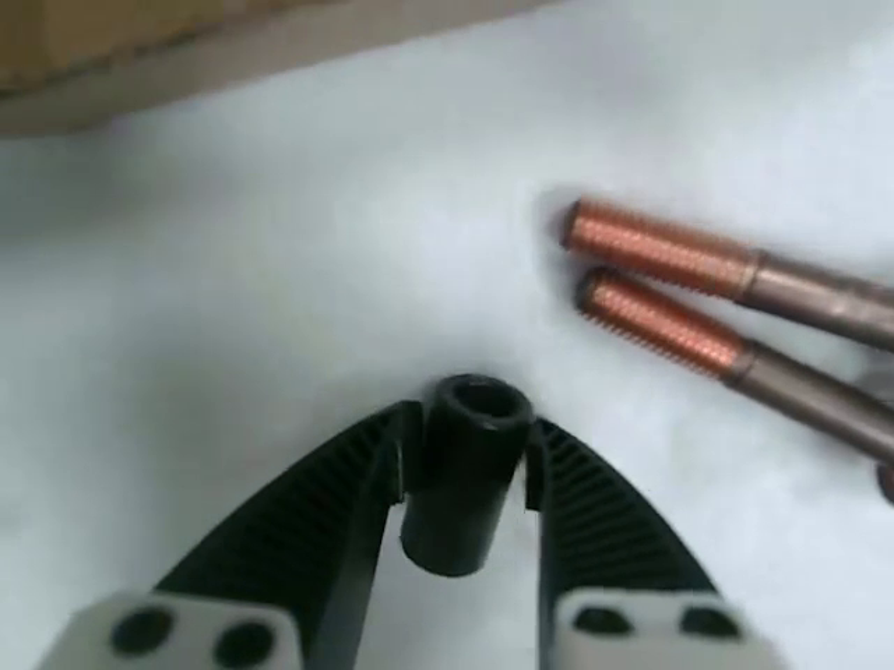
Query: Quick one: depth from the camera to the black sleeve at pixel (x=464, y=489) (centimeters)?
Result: It's roughly 11.3 cm from the lens.
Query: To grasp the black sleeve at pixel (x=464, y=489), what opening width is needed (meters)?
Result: My estimate is 0.018 m.
